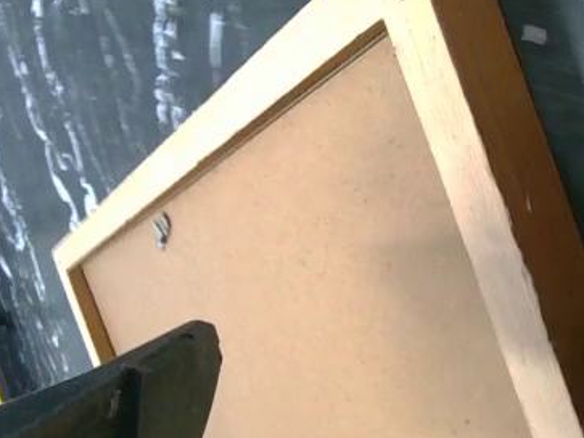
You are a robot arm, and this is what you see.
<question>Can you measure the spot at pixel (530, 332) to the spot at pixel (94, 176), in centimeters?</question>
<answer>~30.1 cm</answer>
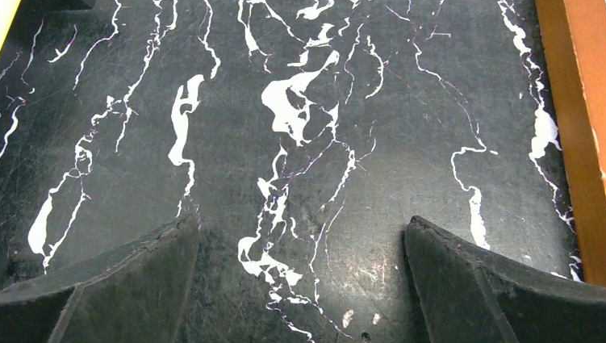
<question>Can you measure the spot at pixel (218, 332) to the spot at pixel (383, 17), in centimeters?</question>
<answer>~18.1 cm</answer>
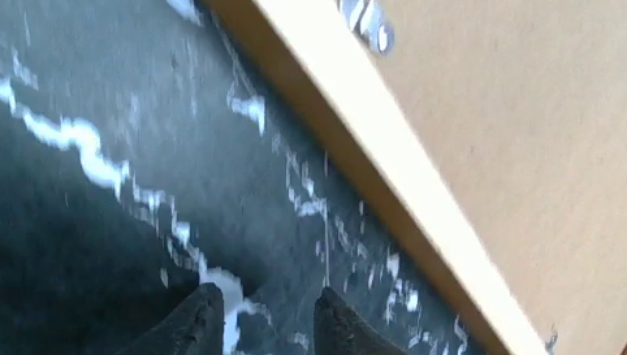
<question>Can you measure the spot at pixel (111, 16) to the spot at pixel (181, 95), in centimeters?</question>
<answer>~2.3 cm</answer>
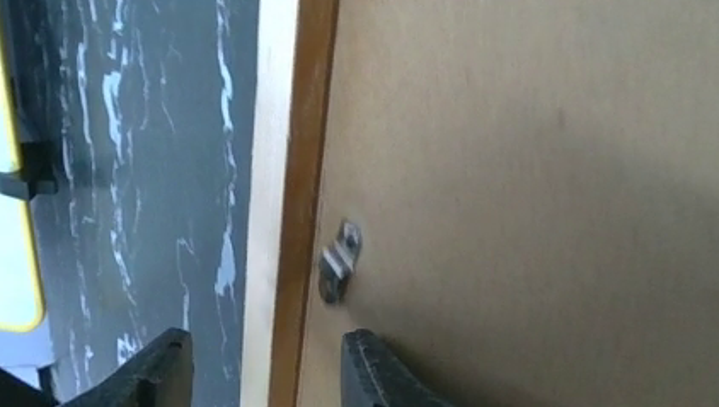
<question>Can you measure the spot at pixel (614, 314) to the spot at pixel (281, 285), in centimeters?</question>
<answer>~7.8 cm</answer>
